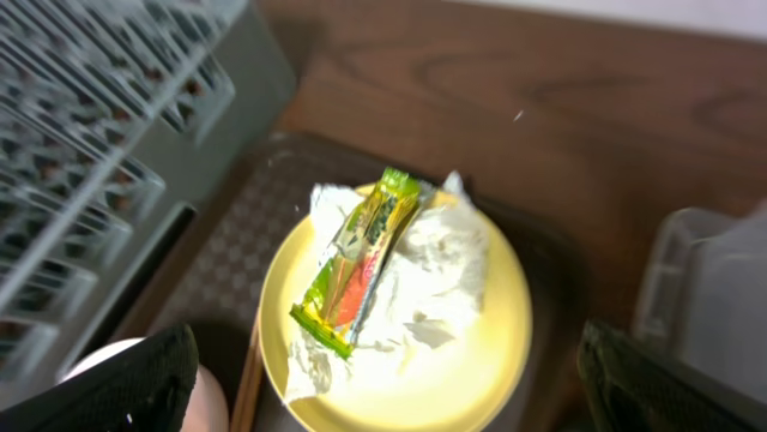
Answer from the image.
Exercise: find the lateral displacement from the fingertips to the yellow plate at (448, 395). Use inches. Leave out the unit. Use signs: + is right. +1.8
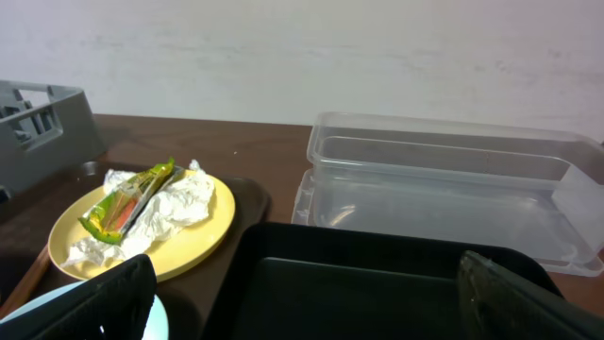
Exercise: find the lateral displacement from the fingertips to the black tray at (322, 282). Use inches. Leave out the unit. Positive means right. +0.8
